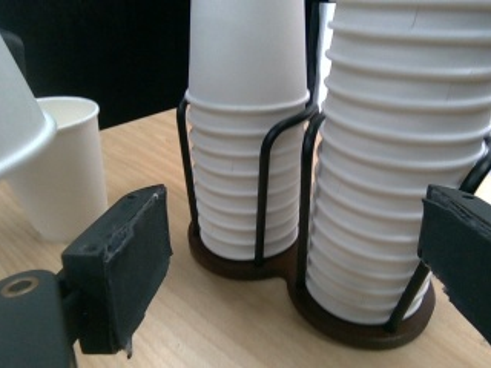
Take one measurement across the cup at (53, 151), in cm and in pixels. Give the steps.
Physical size ≈ 12.9 cm
Edge pixels: (49, 97), (62, 240)
Size in pixels = √((62 - 49)² + (240 - 97)²) = 144 px
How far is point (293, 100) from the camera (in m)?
0.21
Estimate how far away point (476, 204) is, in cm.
8.2
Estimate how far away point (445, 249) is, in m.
0.09
